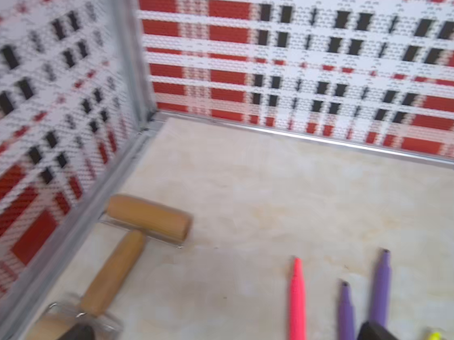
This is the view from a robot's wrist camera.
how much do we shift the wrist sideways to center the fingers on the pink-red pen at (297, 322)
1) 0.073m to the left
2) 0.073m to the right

2) 0.073m to the right

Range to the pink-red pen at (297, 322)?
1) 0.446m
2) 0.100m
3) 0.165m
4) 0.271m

4) 0.271m

